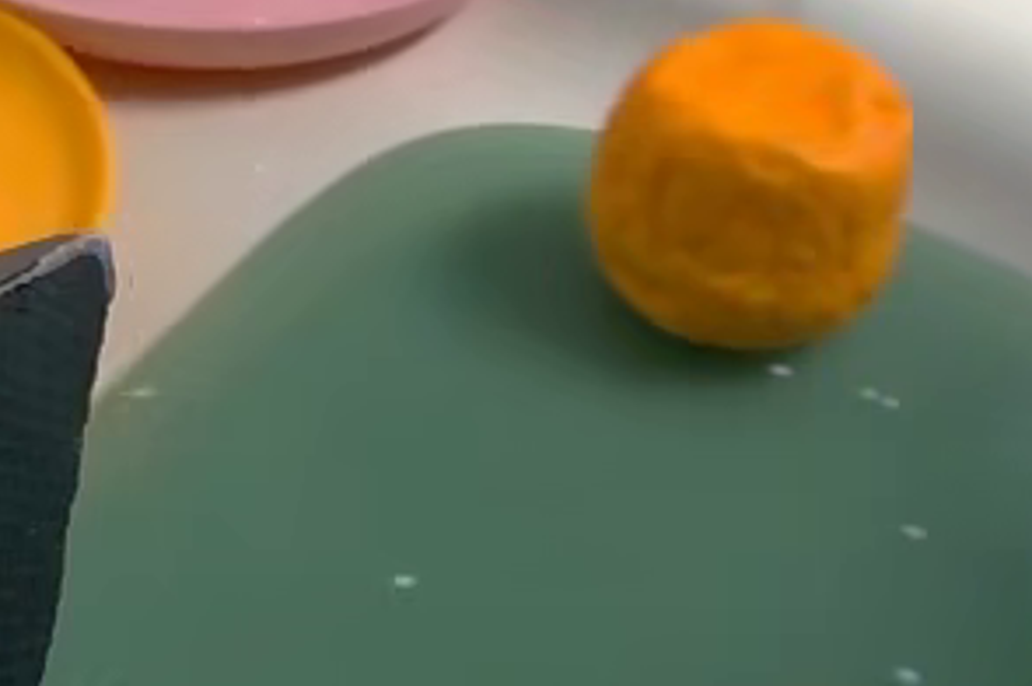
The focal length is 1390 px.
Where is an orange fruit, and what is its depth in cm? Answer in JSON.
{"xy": [753, 183], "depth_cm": 25.8}
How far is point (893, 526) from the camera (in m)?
0.26
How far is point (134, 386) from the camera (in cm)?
27.0
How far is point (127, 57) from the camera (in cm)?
34.7
